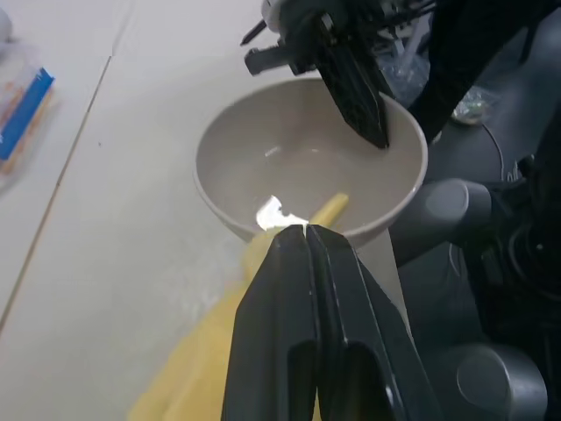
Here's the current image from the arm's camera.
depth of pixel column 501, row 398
34.1 cm.
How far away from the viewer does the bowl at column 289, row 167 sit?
25.1 cm.
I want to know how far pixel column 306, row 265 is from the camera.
7.0 cm.
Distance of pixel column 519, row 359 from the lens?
36.3 cm.
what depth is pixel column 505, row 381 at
34.5 cm.
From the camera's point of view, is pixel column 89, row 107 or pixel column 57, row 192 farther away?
Pixel column 89, row 107.
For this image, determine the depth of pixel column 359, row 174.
23.2 cm.
